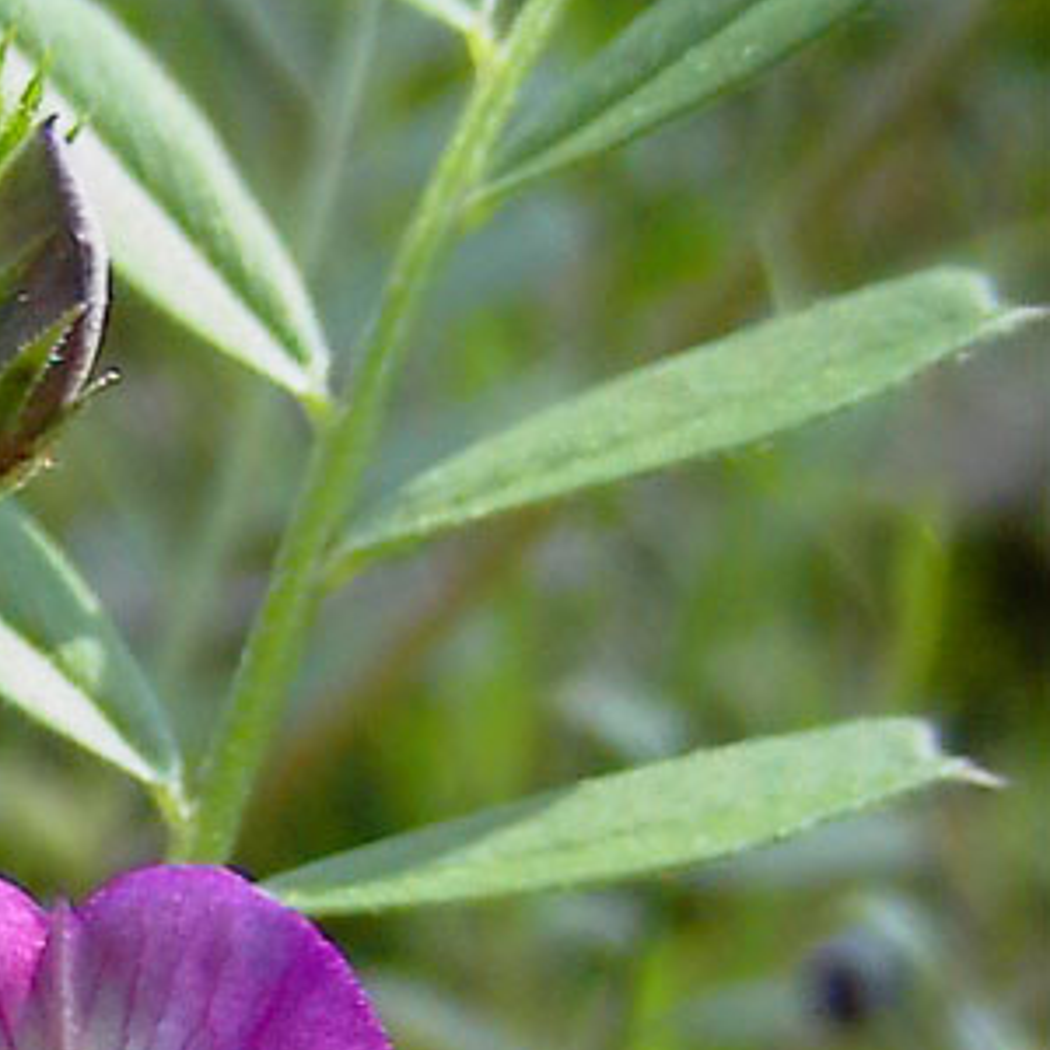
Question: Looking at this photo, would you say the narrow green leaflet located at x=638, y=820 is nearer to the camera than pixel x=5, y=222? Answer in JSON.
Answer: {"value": false}

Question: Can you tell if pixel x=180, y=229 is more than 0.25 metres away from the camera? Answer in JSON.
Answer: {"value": false}

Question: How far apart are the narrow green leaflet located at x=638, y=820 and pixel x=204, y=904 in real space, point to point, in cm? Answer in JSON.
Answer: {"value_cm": 2.4}

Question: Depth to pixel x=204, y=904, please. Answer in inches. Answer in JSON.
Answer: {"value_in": 5.6}

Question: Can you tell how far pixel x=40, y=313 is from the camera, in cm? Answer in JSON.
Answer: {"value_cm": 13.7}

